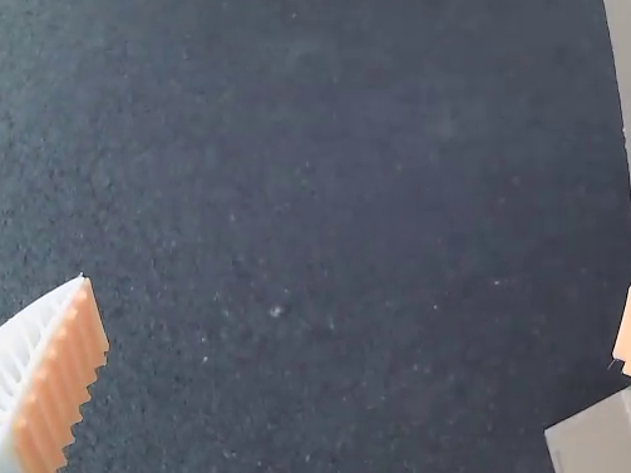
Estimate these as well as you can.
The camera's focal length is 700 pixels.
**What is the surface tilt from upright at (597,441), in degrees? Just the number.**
2

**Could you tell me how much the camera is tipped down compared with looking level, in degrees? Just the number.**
66

